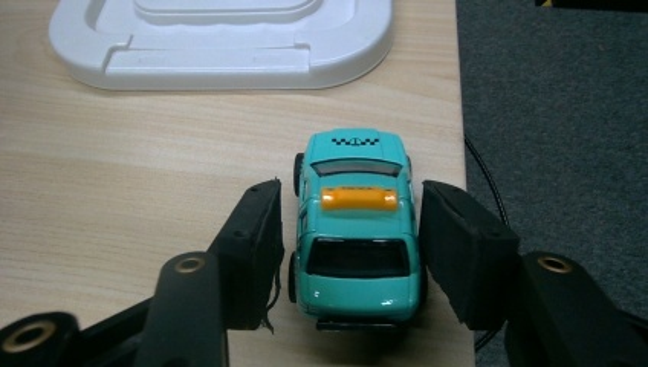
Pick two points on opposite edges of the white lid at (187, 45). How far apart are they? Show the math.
Physical size ≈ 15.6 cm
Opposite edges: (51, 45), (390, 45)
Apparent size = 390 − 51 = 339 px
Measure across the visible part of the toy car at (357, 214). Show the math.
Physical size ≈ 5.8 cm
Opposite edges: (357, 129), (357, 329)
Apparent size = 329 − 129 = 200 px
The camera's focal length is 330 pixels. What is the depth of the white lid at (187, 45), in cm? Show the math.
Depth = focal length × physical size ÷ apparent size = 330 × 15.6 ÷ 339 = 15.2 cm
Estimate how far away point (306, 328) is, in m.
0.10
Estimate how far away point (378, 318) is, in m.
0.08
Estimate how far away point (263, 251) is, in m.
0.07
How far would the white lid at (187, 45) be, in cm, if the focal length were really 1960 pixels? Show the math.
Depth = focal length × physical size ÷ apparent size = 1960 × 15.6 ÷ 339 = 90.2 cm
